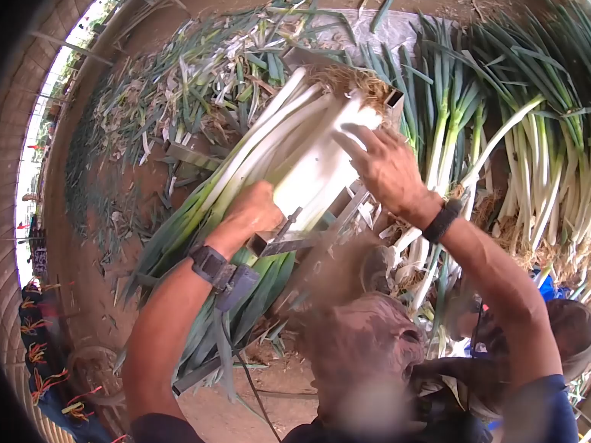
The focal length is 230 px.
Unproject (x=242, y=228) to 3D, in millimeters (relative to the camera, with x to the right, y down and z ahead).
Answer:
(-67, 9, 289)

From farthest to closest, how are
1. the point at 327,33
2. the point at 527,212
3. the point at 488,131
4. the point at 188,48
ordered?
the point at 188,48, the point at 327,33, the point at 488,131, the point at 527,212

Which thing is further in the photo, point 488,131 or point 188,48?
point 188,48

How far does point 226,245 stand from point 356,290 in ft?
1.673

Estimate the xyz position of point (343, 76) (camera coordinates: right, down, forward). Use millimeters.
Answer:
(86, -291, 393)

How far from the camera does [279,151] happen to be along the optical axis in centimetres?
50.8

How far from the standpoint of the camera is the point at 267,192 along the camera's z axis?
341mm

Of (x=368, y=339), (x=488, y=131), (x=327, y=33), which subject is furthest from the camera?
(x=327, y=33)

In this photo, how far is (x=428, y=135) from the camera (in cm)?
58.8

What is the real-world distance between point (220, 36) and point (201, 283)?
1.346 m

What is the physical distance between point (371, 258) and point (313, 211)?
0.918 ft

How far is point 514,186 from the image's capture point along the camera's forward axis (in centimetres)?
44.9

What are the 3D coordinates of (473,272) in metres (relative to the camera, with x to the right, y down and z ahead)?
(0.226, 0.067, 0.230)

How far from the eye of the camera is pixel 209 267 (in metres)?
0.257

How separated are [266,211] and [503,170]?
69.4cm

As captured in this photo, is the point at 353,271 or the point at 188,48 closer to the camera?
the point at 353,271

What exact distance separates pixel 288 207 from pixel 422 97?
2.009ft

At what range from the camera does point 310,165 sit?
363 mm

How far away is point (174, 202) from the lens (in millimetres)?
985

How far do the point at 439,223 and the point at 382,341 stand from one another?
6.50 inches

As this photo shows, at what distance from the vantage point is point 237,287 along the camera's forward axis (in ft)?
0.930

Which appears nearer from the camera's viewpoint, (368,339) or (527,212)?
(368,339)

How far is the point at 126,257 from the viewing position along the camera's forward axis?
1120 mm
